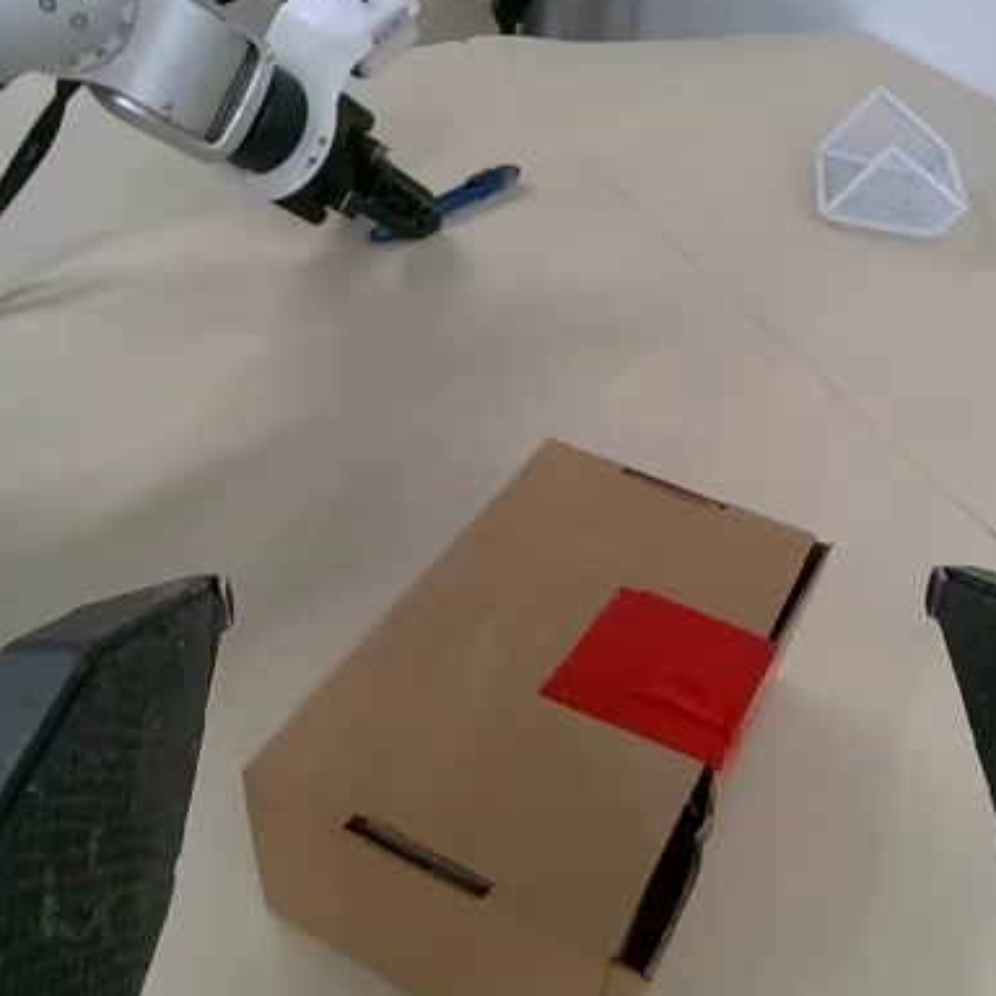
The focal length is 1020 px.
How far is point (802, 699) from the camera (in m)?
0.316
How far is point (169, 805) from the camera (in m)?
0.086
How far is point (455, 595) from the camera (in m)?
0.263
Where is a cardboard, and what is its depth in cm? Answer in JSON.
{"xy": [491, 844], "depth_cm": 20.6}
